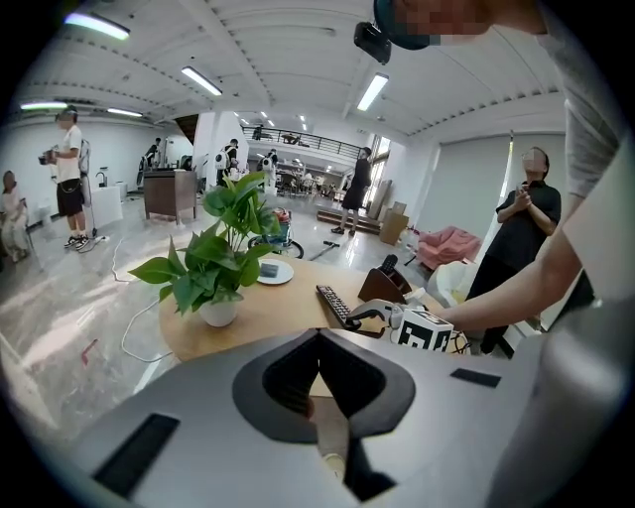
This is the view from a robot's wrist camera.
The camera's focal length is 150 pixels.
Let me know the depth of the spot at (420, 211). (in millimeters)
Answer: Looks like 2960 mm.
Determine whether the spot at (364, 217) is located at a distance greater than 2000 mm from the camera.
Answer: Yes
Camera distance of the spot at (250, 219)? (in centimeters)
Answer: 25.8 cm, roughly.
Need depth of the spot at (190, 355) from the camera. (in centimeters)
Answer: Maybe 20.1 cm.
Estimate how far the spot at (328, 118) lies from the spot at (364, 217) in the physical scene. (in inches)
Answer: 113.2 in or so.
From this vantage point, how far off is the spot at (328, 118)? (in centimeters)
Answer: Roughly 294.7 cm.
